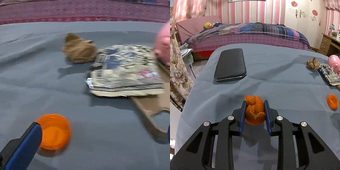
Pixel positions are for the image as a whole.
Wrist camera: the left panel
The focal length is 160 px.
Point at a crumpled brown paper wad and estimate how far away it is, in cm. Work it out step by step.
Location: (79, 51)
Opposite edges: (73, 63), (84, 39)
Span in pixels = √((84 − 73)² + (63 − 39)²) = 26 px
Physical span ≈ 4.1 cm
Depth = focal length × physical span / span in pixels = 160 × 4.1 / 26 = 25.2 cm
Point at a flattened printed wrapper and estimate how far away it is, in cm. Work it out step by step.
Location: (126, 70)
Opposite edges: (89, 72), (157, 69)
Span in pixels = √((157 − 89)² + (72 − 69)²) = 68 px
Physical span ≈ 9.0 cm
Depth = focal length × physical span / span in pixels = 160 × 9.0 / 68 = 21.2 cm
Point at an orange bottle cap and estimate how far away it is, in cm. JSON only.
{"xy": [53, 131], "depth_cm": 15.6}
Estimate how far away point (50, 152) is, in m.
0.14
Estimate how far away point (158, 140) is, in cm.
14.9
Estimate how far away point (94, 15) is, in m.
1.09
